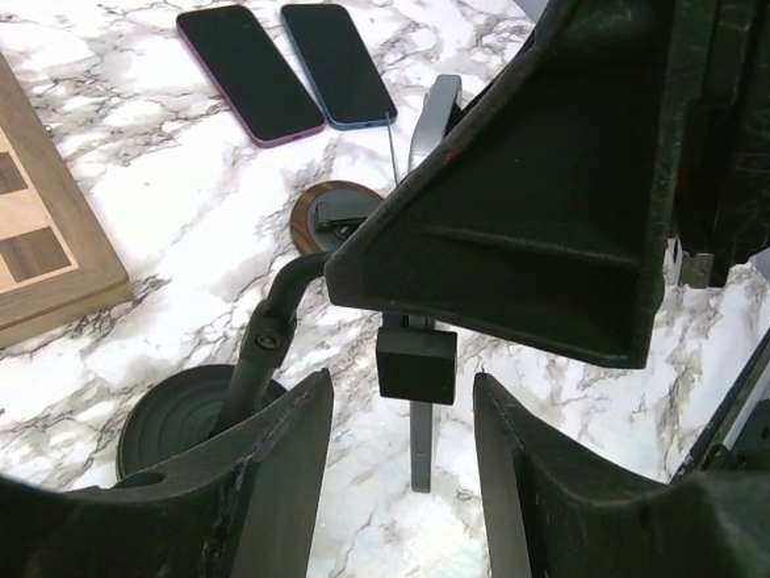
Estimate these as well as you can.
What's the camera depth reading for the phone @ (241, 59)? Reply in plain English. 45.1 centimetres.
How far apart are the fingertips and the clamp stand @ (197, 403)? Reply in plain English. Distance is 21.9 centimetres.
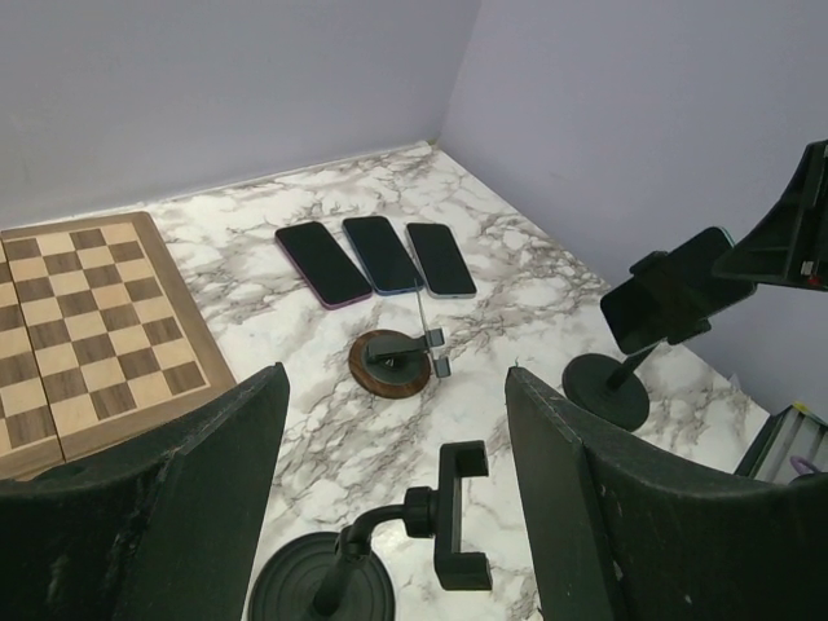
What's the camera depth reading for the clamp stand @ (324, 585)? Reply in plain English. 36.8 centimetres.
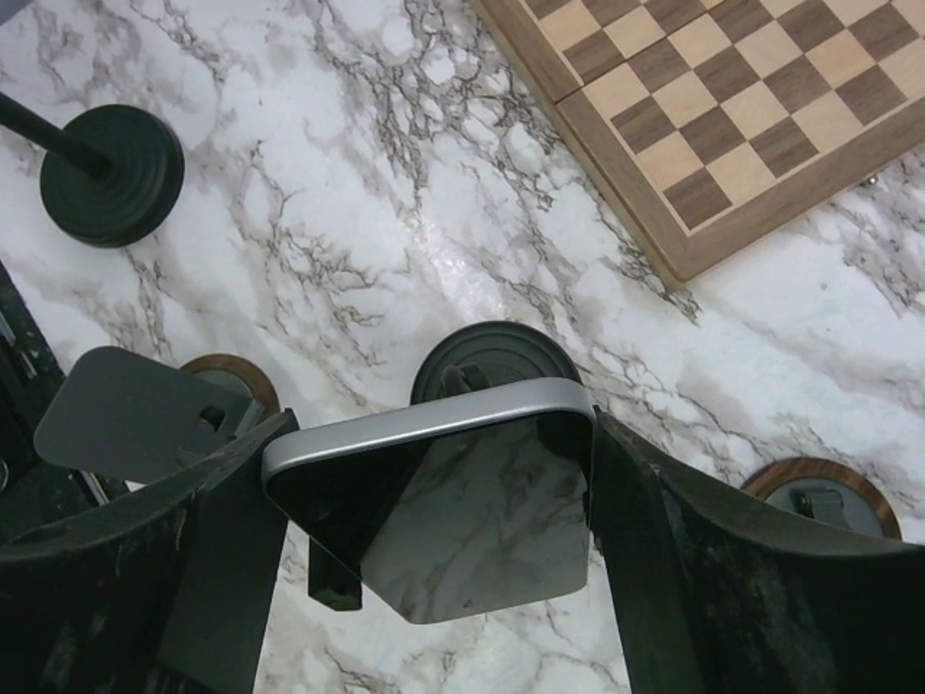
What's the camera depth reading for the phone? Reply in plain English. 13.1 centimetres.
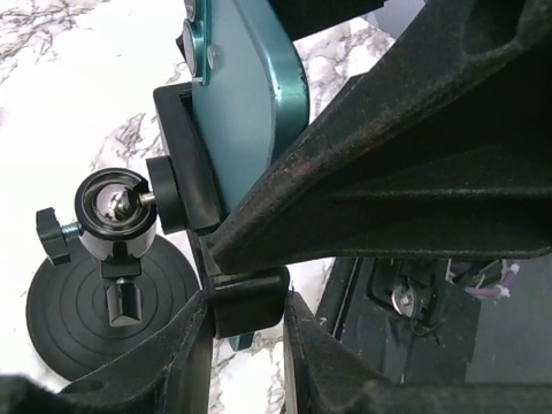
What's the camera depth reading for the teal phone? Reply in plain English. 9.5 centimetres.
